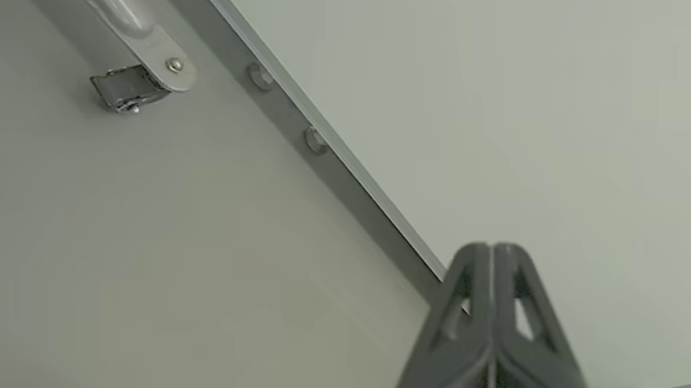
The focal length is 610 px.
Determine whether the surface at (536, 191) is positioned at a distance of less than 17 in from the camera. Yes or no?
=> No
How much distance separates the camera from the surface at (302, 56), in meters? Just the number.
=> 0.687
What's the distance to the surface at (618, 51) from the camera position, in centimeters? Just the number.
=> 55.3
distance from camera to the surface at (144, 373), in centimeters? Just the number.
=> 55.3
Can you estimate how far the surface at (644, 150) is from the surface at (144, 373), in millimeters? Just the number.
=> 532
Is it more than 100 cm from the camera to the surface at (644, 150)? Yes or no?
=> No
